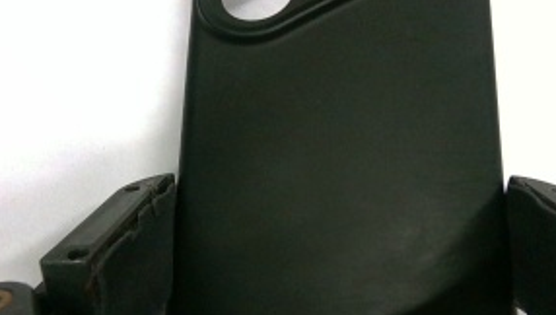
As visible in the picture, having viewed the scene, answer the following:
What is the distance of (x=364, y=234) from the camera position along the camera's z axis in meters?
0.088

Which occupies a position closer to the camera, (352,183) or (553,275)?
(553,275)

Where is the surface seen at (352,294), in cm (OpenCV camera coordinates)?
(1.6, 2.8, 8.5)

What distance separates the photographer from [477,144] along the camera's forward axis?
92 millimetres

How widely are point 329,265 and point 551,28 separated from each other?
108 mm

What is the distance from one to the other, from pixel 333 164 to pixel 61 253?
55 millimetres

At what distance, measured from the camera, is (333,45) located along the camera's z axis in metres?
0.102

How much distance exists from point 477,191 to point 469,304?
2.4 centimetres

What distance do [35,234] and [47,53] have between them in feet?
0.179

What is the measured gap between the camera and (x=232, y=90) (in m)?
0.101

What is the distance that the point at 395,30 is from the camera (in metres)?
0.102

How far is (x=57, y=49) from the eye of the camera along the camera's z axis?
132 mm

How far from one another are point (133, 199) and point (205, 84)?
3.5cm

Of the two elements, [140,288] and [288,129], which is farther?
[288,129]

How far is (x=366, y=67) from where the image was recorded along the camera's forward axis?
0.100m

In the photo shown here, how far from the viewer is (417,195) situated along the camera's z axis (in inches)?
3.51

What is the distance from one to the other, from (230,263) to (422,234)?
0.136 ft

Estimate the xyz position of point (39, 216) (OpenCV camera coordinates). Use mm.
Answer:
(-63, 16, 114)

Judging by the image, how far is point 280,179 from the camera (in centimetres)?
9.4

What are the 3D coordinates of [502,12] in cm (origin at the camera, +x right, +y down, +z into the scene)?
(7.2, -4.6, 13.5)
